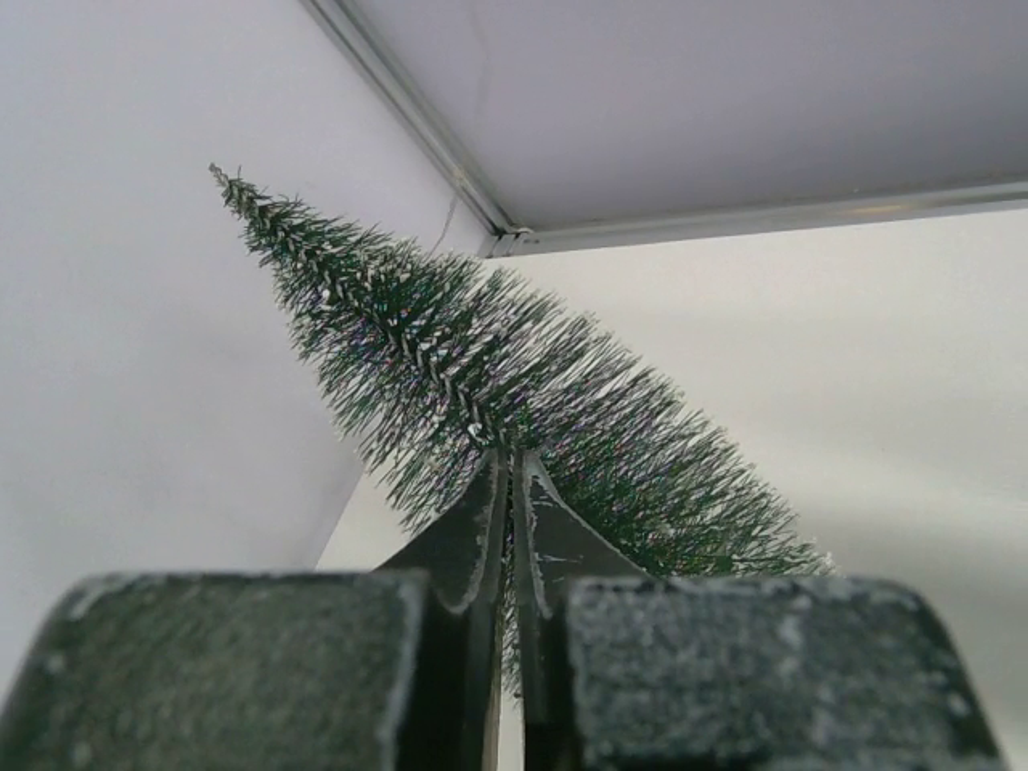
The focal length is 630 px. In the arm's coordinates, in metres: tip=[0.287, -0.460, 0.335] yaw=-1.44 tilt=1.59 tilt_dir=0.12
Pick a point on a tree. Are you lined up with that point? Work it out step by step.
Tree: pixel (444, 360)
Spot straight below the gripper: (808, 729)
Offset right in the image ≈ -0.014 m
Offset up in the image ≈ 0.032 m
Image right, in the arm's axes = (cos(yaw), sin(yaw)) = (cos(-1.44), sin(-1.44)) = (0.130, -0.991)
Image up, in the arm's axes = (-sin(yaw), cos(yaw)) = (0.991, 0.130)
Move = offset right × image right + offset up × image up = -0.014 × (0.130, -0.991) + 0.032 × (0.991, 0.130) = (0.030, 0.018) m
Target = tip + move = (0.287, -0.460) + (0.030, 0.018) = (0.317, -0.442) m
Length of the move = √(0.030² + 0.018²) = 0.035 m
Lined up (within 0.02 m)? 0.035 ≥ 0.02, so no
